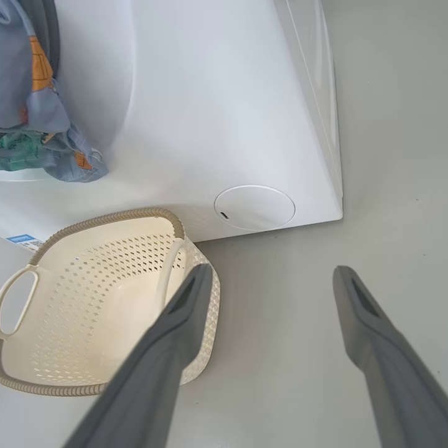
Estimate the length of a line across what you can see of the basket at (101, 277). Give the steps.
Actual span ≈ 26.8 cm
Endpoints: (11, 388), (159, 208)
Span in the image = sqrt((159 - 11)^2 + (388 - 208)^2) = 233 px
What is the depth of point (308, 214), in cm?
40.1
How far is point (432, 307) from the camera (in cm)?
33.2
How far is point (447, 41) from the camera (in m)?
0.519
